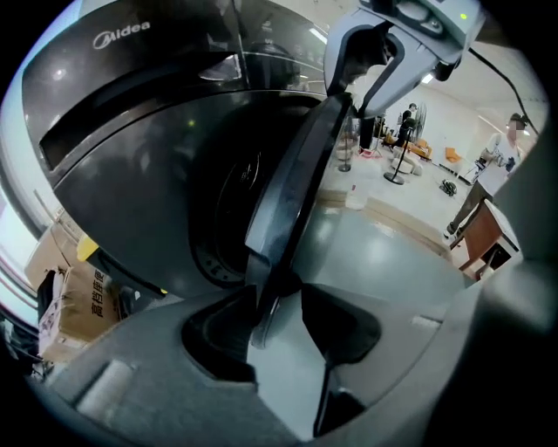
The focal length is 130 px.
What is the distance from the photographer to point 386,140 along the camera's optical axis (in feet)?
9.647

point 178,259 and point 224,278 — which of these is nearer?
point 178,259

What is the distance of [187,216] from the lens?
0.458 feet

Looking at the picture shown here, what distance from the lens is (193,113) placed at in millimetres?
88

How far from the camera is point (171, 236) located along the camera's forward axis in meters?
0.133

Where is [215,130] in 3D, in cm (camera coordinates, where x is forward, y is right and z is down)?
(11.3, -6.4, -9.6)

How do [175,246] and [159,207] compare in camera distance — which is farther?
[175,246]

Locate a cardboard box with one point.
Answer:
(75, 300)

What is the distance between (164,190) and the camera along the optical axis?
10.6cm

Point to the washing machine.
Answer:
(105, 131)

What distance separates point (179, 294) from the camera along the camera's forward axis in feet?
0.600

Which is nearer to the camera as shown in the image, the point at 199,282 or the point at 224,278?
the point at 199,282

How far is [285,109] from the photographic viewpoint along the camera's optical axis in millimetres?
155

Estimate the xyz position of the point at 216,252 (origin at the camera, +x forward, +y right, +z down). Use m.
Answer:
(0.212, -0.106, 0.052)

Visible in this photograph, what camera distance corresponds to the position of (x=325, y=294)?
0.072 metres

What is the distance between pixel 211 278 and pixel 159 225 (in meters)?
0.152

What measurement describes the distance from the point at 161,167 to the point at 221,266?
0.665ft

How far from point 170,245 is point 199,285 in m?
0.109

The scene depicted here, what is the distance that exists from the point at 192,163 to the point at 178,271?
0.155 metres
